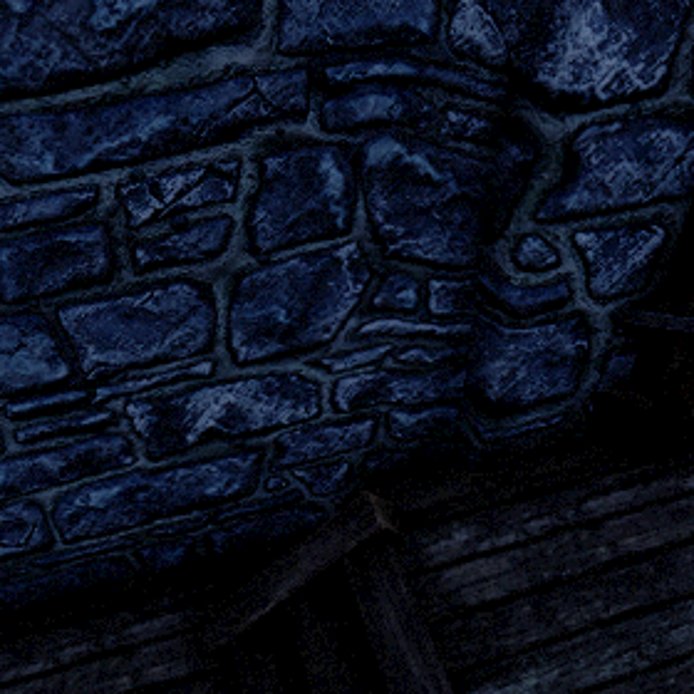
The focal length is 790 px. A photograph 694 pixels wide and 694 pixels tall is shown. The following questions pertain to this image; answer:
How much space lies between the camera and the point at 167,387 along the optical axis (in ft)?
10.6

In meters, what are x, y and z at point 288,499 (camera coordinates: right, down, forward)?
(-0.29, 0.77, 4.03)

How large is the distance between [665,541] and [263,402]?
1.95m

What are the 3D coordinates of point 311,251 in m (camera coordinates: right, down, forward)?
(-0.13, -0.36, 2.99)

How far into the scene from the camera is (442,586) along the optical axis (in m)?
3.48

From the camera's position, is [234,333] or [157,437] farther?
[157,437]

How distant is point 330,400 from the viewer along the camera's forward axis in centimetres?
361

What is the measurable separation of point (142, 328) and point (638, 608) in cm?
239

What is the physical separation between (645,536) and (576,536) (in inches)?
12.7

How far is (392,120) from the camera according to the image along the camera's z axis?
271 centimetres

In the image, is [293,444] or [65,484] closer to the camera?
[65,484]

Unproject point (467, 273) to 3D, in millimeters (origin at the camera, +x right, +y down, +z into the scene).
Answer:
(506, -307, 3296)

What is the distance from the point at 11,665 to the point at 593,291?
10.4ft

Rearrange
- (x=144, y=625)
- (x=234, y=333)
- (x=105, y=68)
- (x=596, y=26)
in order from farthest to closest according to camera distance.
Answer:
(x=144, y=625) > (x=234, y=333) > (x=596, y=26) > (x=105, y=68)

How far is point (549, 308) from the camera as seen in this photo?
3285 millimetres

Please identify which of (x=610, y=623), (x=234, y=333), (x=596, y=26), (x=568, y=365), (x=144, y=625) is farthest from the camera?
(x=144, y=625)

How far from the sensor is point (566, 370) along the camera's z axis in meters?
3.62

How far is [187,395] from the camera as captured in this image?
331cm

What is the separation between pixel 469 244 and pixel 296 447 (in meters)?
1.29

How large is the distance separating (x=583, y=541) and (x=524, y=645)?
60cm

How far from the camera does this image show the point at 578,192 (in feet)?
9.48

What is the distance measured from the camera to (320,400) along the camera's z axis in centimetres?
359

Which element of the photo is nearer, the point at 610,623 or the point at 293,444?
the point at 610,623
